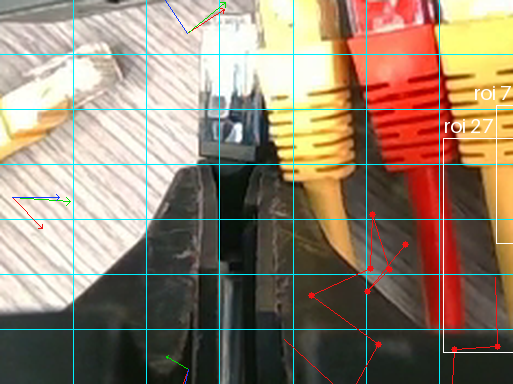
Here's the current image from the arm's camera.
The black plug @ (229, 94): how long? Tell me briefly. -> The longest measurement of the black plug @ (229, 94) is around 2.4 cm.
